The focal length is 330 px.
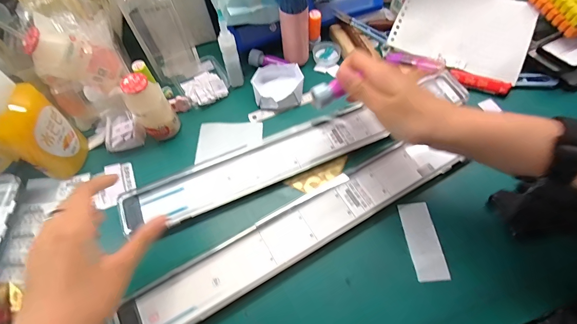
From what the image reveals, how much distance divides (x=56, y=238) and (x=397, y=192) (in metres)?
0.335

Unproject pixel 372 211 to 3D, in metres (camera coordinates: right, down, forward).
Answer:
(0.096, 0.056, 0.377)

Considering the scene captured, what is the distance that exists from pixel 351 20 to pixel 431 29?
0.116 m

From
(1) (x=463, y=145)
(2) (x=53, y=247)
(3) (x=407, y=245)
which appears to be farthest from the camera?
(3) (x=407, y=245)

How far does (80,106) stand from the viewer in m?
0.443

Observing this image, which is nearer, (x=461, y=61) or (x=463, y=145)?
(x=463, y=145)

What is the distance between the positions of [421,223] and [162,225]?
0.897ft

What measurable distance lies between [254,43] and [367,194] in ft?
0.886

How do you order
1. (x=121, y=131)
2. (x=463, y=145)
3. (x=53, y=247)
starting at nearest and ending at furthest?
(x=53, y=247)
(x=463, y=145)
(x=121, y=131)

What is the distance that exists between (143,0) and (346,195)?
37.6 centimetres

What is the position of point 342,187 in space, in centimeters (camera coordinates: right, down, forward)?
(6.4, 3.0, 39.2)

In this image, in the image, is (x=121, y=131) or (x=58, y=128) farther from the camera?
(x=121, y=131)

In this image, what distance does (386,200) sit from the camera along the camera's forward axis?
383 mm

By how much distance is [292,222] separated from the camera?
0.375 m

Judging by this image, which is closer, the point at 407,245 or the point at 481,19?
the point at 407,245

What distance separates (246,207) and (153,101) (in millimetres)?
170

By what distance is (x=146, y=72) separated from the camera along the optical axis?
44.3 cm

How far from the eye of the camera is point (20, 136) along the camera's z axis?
1.195 ft

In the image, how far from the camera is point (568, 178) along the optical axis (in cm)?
27.7

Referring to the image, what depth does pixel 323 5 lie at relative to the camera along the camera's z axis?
0.502 m

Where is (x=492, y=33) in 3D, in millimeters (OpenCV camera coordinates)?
(287, -181, 470)

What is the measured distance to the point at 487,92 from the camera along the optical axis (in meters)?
0.451

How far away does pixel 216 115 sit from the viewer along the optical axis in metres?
0.468
